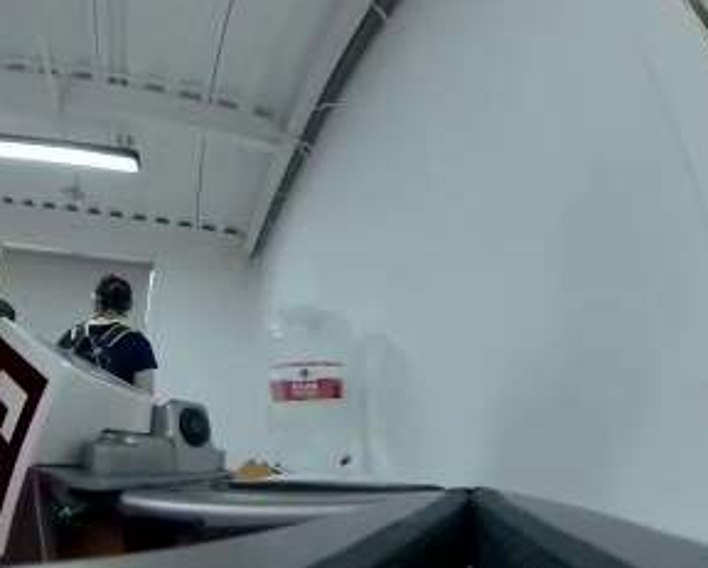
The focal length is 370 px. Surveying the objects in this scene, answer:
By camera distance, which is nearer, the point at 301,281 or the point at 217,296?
the point at 301,281

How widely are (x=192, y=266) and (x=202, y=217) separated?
20.84 inches

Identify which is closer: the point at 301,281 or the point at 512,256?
the point at 512,256

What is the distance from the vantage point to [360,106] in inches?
67.82

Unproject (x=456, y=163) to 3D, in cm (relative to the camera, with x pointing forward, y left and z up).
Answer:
(86.3, -23.7, 29.8)

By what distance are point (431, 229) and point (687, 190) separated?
0.626 metres

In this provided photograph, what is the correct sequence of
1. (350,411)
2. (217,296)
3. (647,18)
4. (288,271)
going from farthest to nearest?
(217,296) → (288,271) → (350,411) → (647,18)

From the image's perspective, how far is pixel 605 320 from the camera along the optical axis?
42.5 cm

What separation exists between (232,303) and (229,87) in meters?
2.337

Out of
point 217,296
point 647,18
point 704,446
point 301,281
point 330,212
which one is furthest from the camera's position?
point 217,296

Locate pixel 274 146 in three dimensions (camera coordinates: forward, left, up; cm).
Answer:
(260.0, 57.6, 94.4)

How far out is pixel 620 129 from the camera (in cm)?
43.6

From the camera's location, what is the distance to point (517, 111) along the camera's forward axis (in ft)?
2.204

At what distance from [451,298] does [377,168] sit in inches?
28.91

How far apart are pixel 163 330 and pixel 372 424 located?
339.6 centimetres

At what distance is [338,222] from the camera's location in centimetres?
171.0

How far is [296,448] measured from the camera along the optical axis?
1011 mm

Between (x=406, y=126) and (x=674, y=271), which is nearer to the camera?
(x=674, y=271)

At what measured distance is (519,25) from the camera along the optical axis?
701mm

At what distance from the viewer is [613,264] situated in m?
0.427

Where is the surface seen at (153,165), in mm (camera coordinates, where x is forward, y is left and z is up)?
(3143, 1735, 990)

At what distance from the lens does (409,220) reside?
1050 millimetres

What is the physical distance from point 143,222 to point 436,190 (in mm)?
3991
